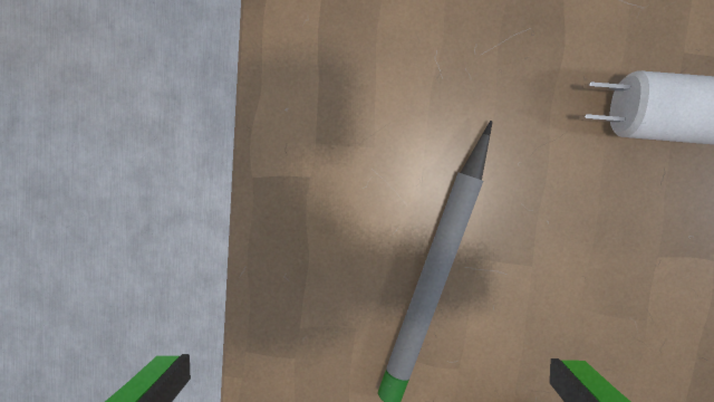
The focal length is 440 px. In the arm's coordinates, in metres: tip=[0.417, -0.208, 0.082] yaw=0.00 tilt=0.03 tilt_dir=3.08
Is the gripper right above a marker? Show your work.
Marker: pixel (435, 273)
Where the gripper would land: (373, 288)
Error right in the image: about 0.027 m
Error up in the image: about 0.011 m
Image right, in the arm's axes = (cos(yaw), sin(yaw)) = (cos(0.00), sin(0.00)) = (1.000, 0.000)
Image up, in the arm's axes = (-sin(yaw), cos(yaw)) = (0.000, 1.000)
Move = error right * image right + error up * image up = 0.027 * (1.000, 0.000) + 0.011 * (0.000, 1.000) = (0.027, 0.011) m
New position = tip + move = (0.417, -0.208) + (0.027, 0.011) = (0.444, -0.197) m
Distance to move = sqrt(0.027^2 + 0.011^2) = 0.029 m
Lined up (within 0.02 m)? 0.029 >= 0.02, so no
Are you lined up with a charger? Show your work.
Charger: pixel (661, 106)
Where the gripper would land: (373, 288)
Error right in the image: about 0.109 m
Error up in the image: about 0.080 m
Image right, in the arm's axes = (cos(yaw), sin(yaw)) = (cos(0.00), sin(0.00)) = (1.000, 0.000)
Image up, in the arm's axes = (-sin(yaw), cos(yaw)) = (0.000, 1.000)
Move = error right * image right + error up * image up = 0.109 * (1.000, 0.000) + 0.080 * (0.000, 1.000) = (0.109, 0.080) m
New position = tip + move = (0.417, -0.208) + (0.109, 0.080) = (0.526, -0.128) m
Distance to move = sqrt(0.109^2 + 0.080^2) = 0.135 m
Lined up (within 0.02 m)? 0.135 >= 0.02, so no
